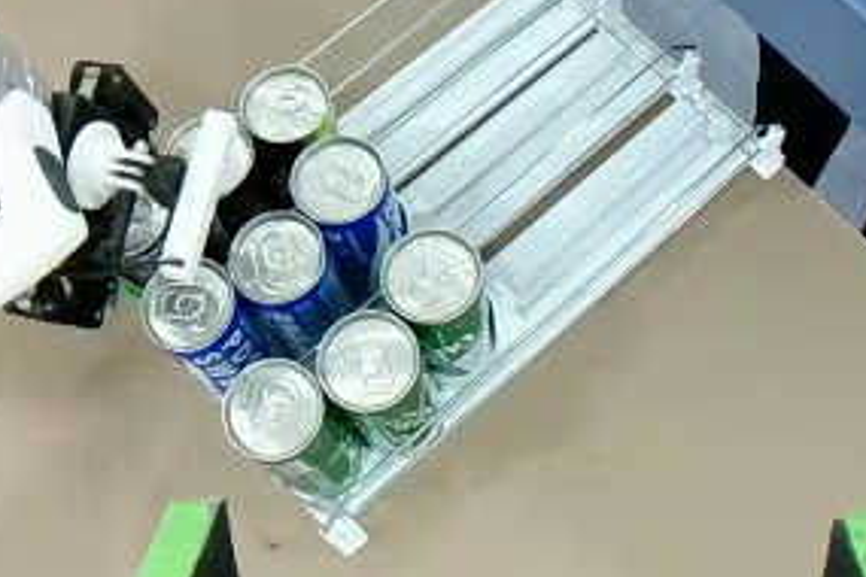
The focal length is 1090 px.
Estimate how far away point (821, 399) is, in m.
0.656
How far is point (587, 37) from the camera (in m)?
0.752
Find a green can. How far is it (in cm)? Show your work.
Pixel: (436, 271)
Endpoints: (391, 309), (484, 294)
Size in the image = sqrt((484 - 391)^2 + (309 - 294)^2) = 94 px
True size: about 4.7 cm
Depth = focal length * true size / size in the image = 1090 * 4.7 / 94 = 54.5 cm
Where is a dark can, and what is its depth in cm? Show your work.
Pixel: (341, 189)
Endpoints: (323, 233), (393, 190)
Size in the image = sqrt((393 - 323)^2 + (233 - 190)^2) = 82 px
True size: about 4.3 cm
Depth = focal length * true size / size in the image = 1090 * 4.3 / 82 = 57.2 cm
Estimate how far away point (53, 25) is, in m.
0.786
